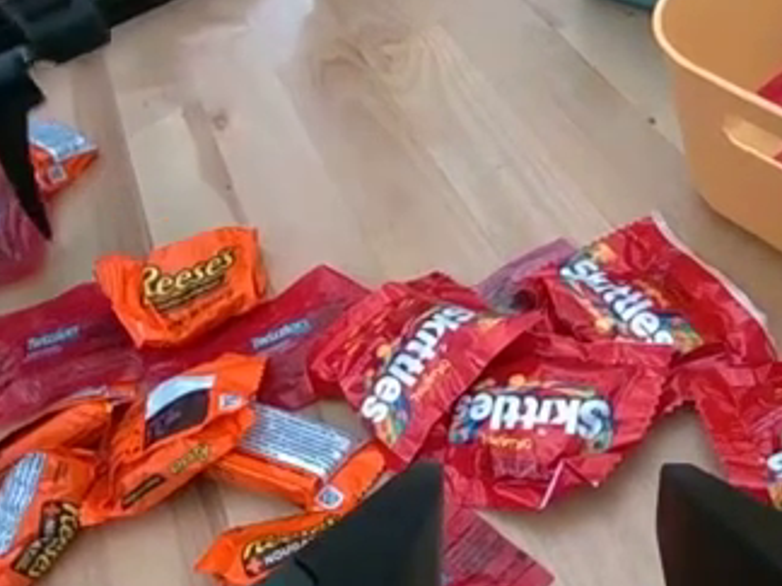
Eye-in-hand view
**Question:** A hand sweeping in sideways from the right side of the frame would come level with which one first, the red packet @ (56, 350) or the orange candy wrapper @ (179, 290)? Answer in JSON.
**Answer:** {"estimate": "the orange candy wrapper"}

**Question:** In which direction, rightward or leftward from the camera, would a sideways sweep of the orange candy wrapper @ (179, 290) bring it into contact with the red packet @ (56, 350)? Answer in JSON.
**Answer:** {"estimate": "leftward"}

